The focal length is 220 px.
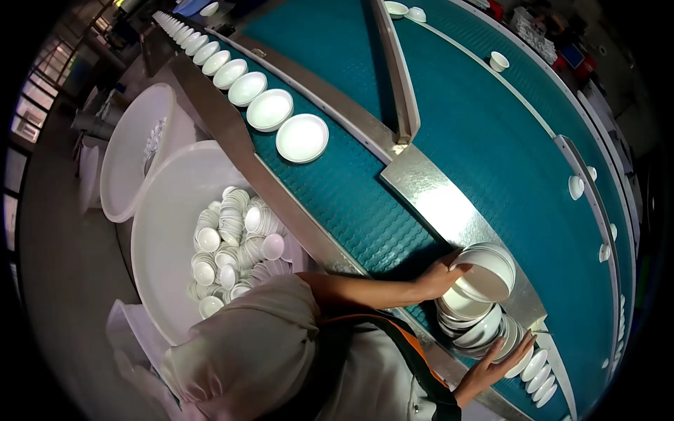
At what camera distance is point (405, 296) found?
11.92 inches

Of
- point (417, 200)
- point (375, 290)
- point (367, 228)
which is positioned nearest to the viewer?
point (375, 290)

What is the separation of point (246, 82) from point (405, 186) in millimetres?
497

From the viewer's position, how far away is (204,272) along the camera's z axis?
2.745 ft

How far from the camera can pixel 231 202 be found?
37.79 inches

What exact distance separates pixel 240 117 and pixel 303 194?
0.845 feet

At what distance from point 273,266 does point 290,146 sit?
1.903 ft

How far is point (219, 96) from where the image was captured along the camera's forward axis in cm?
48.4

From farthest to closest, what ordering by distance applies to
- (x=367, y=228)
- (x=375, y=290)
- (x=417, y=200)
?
(x=367, y=228) → (x=417, y=200) → (x=375, y=290)

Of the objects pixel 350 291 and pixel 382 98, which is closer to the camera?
pixel 350 291

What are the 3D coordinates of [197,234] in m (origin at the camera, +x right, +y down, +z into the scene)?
(-0.704, 0.132, 0.930)

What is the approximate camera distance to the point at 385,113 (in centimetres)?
48.8

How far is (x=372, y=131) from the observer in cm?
44.0

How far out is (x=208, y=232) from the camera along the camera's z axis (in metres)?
0.901

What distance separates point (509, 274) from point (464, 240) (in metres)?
0.159

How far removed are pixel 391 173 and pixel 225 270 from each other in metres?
0.821

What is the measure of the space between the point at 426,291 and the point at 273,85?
0.619 meters

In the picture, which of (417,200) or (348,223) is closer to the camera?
(417,200)

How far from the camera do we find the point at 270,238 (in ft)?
2.827

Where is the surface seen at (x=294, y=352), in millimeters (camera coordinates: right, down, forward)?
(-31, 103, 131)

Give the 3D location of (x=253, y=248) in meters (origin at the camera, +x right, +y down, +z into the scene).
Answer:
(-0.359, 0.166, 0.876)

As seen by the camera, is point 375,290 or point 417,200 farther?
point 417,200

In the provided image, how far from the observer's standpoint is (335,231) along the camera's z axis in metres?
0.458
